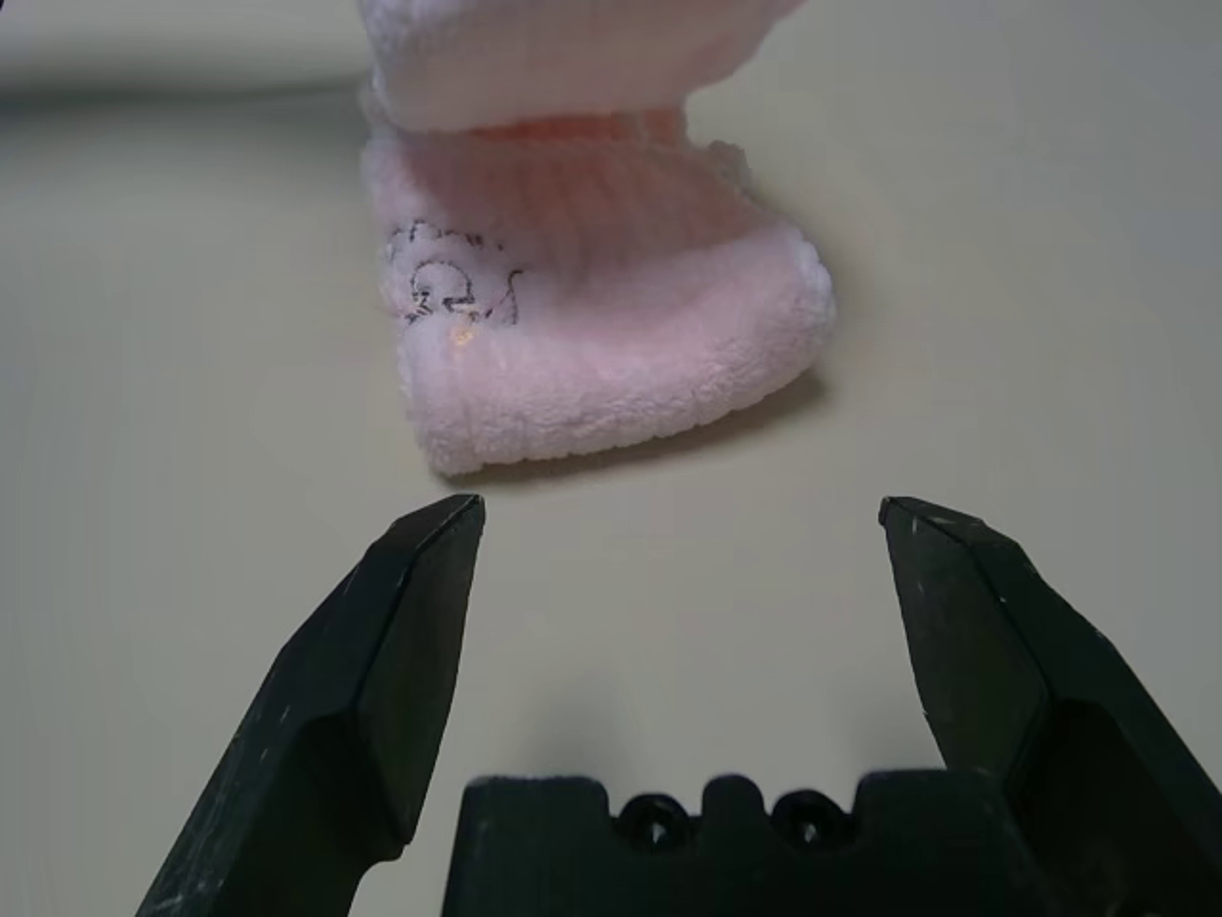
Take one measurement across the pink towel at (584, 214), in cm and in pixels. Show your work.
True size: about 12.1 cm
Edges: (389, 240), (745, 193)
Apparent size = sqrt((745 - 389)^2 + (240 - 193)^2) = 359 px
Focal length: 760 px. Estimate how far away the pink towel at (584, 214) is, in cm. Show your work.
Depth = focal length * true size / apparent size = 760 * 12.1 / 359 = 25.6 cm
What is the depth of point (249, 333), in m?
0.242
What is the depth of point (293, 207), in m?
0.285
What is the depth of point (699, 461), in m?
0.228
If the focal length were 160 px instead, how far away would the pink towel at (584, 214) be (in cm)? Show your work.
Depth = focal length * true size / apparent size = 160 * 12.1 / 359 = 5.4 cm
